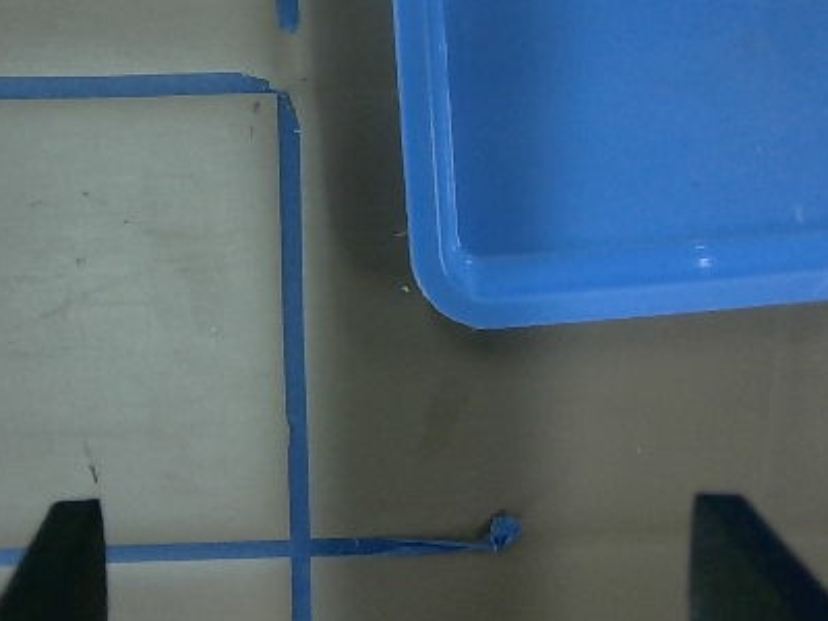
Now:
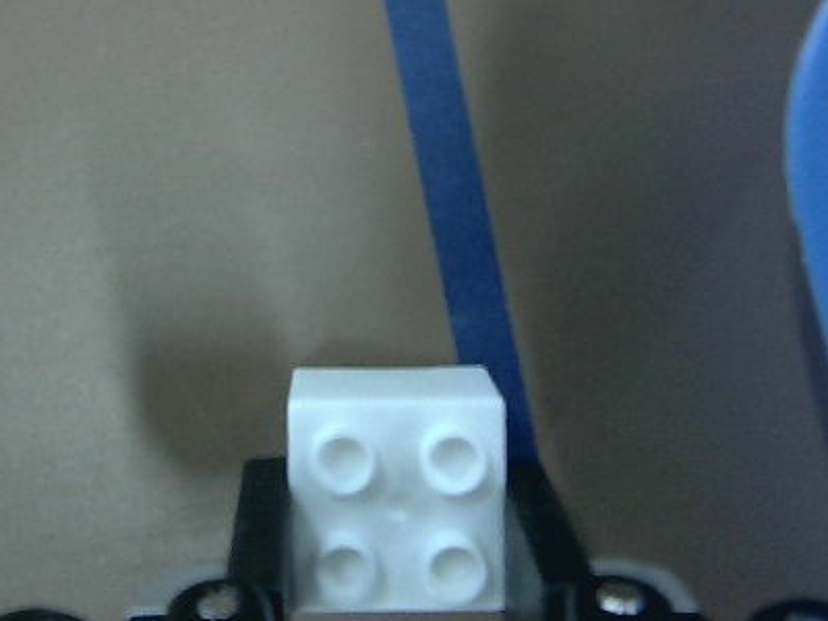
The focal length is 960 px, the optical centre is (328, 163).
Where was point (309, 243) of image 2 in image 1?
out of view
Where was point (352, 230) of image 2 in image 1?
out of view
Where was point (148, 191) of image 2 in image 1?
out of view
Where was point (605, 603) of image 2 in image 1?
on the gripper
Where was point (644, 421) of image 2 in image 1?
out of view
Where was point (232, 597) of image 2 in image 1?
on the gripper
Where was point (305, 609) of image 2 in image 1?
on the gripper
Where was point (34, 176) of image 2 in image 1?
out of view
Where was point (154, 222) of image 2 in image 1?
out of view
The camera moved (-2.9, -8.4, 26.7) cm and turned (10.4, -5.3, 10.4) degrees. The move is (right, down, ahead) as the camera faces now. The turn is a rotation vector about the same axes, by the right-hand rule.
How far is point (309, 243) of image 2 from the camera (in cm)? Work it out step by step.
Same point in image 1: out of view, so can't triangulate
Depth by eye ≈ 17.3 cm
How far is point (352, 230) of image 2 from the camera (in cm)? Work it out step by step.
Same point in image 1: out of view, so can't triangulate
Depth by eye ≈ 17.3 cm
